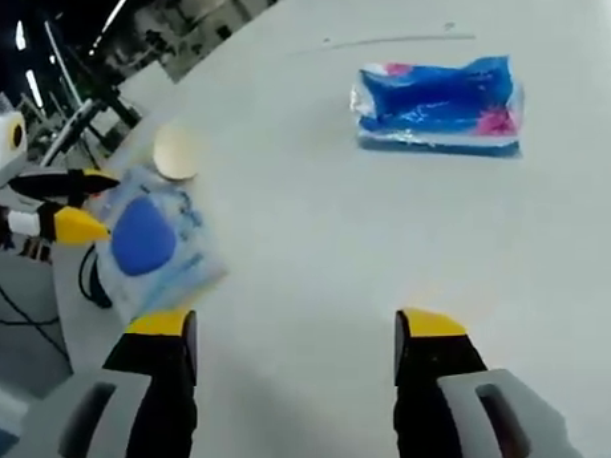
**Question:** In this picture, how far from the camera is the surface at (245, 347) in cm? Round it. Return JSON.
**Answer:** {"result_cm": 17}

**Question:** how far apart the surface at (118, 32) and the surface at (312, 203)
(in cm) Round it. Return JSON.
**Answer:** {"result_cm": 546}

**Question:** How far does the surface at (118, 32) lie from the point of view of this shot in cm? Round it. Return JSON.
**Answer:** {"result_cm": 315}

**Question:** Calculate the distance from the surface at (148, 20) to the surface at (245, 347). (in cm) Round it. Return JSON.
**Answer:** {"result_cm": 541}

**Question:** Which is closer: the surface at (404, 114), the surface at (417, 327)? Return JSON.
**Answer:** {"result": "surface at (417, 327)"}

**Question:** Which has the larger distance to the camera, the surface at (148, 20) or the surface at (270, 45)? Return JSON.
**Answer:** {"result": "surface at (148, 20)"}

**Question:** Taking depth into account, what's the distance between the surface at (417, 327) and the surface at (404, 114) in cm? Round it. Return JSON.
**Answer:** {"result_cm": 17}

